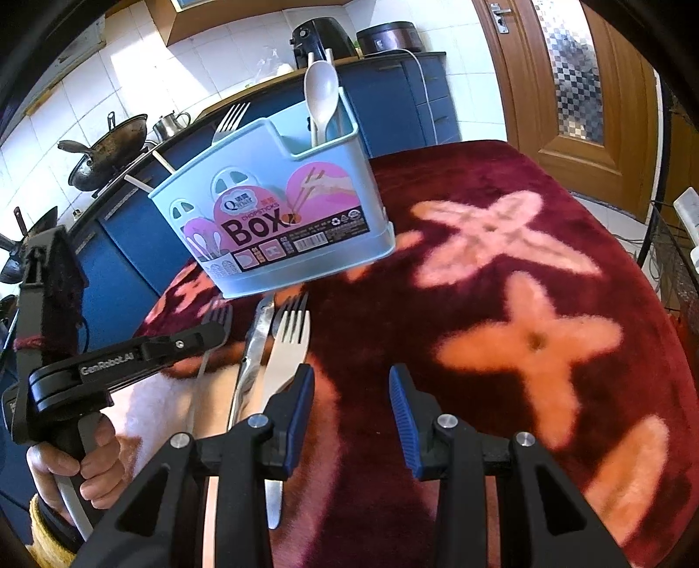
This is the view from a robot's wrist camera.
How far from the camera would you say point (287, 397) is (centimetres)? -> Roughly 9.3 cm
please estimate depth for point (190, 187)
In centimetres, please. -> Roughly 17.0 cm
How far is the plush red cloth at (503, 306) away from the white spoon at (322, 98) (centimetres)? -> Roughly 19.7 cm
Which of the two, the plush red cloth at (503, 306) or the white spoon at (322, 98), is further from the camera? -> The white spoon
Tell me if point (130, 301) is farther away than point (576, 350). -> Yes
